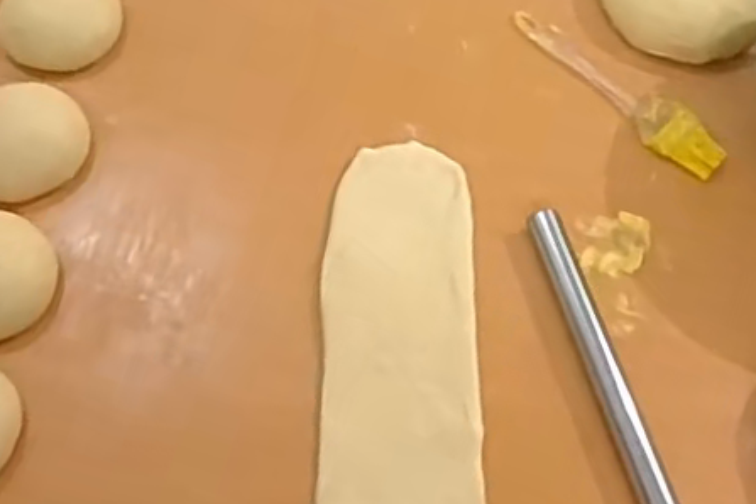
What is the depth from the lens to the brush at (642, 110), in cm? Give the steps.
Edges: (513, 23), (724, 164)
True span across the line of sight ≈ 20.4 cm
Span in the image = √((724 - 513)² + (164 - 23)²) = 254 px
Focal length ≈ 980 px
Depth = focal length × true span / span in the image = 980 × 20.4 / 254 = 78.7 cm
